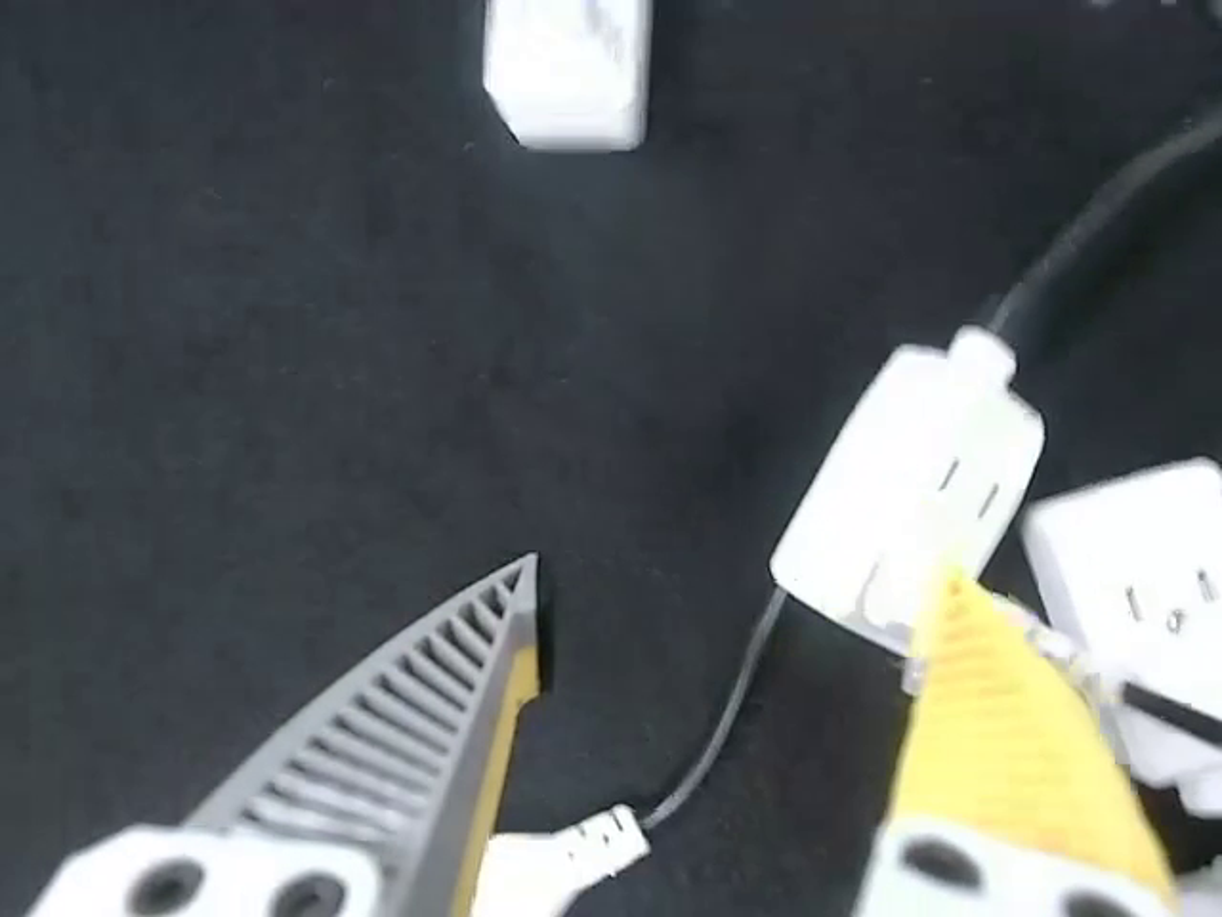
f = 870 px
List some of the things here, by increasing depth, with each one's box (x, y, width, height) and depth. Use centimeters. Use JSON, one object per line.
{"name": "white plug", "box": [771, 327, 273, 326], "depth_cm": 15.6}
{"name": "white extension cord outlet", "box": [1023, 458, 199, 358], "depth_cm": 15.6}
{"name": "white plug", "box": [472, 806, 177, 111], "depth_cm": 17.5}
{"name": "white plug", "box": [483, 0, 168, 151], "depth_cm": 17.9}

